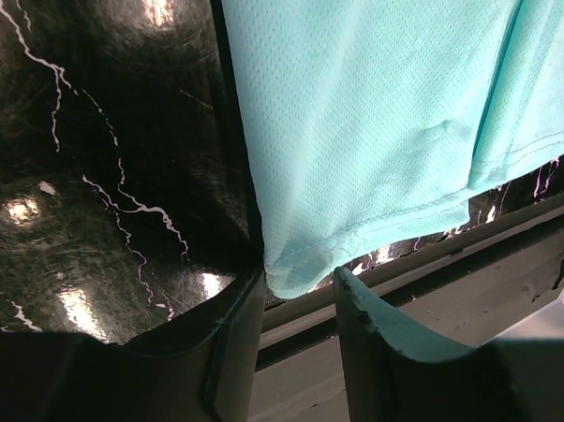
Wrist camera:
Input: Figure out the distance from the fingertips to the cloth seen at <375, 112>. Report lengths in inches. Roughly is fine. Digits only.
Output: 3
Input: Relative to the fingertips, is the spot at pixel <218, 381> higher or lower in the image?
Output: lower
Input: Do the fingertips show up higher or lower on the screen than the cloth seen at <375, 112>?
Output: lower
